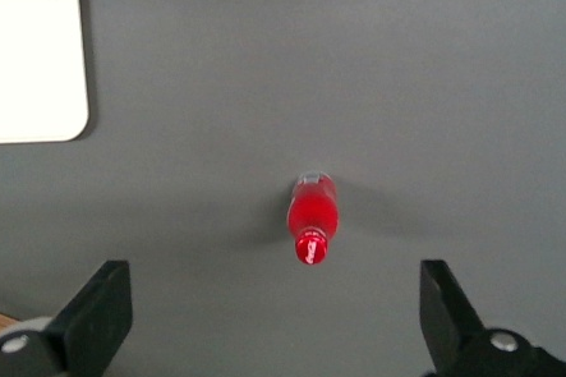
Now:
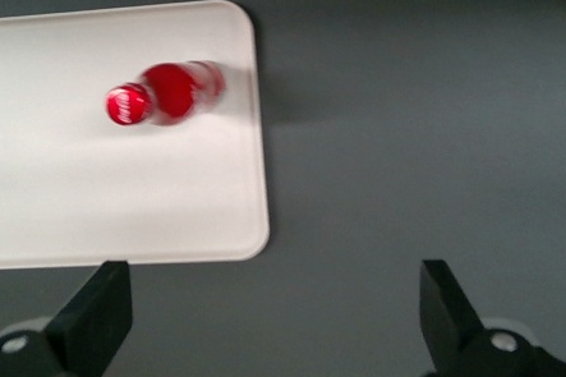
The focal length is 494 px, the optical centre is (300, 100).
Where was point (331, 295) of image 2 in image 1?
[143, 174]
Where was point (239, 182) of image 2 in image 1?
[65, 74]
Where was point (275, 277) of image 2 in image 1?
[96, 158]
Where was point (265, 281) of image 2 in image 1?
[87, 161]
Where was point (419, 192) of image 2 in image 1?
[215, 85]
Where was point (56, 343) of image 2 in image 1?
on the gripper
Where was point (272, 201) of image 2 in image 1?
[93, 91]
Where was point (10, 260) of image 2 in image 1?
out of view
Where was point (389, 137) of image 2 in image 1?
[189, 38]
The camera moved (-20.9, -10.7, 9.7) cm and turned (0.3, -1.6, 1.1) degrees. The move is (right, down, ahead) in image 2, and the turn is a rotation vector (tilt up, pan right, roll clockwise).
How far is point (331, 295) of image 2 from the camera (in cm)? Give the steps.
In image 1: (143, 174)
Lens distortion: small
Without the rotation = (143, 174) rotated by (-0.3, 1.6, -1.1) degrees = (159, 179)
Disparity in x = 159 − 331 = -172 px
Pixels from centre = 159 − 300 = -141 px
Depth = (focal length × move right − pixels from centre × move ahead) ÷ disparity = (494 × (-20.9) − (-141) × 9.7) ÷ (-172) = (-10324.6 − (-1367.7)) ÷ (-172) = -8956.9 ÷ (-172) = 52.1 cm
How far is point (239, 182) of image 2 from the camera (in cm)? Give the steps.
In image 1: (65, 74)
Lens distortion: small
Without the rotation = (65, 74) rotated by (-0.3, 1.6, -1.1) degrees = (81, 81)
Disparity in x = 81 − 239 = -158 px
Pixels from centre = 81 − 300 = -219 px
Depth = (focal length × move right − pixels from centre × move ahead) ÷ disparity = (494 × (-20.9) − (-219) × 9.7) ÷ (-158) = (-10324.6 − (-2124.3)) ÷ (-158) = -8200.3 ÷ (-158) = 51.9 cm
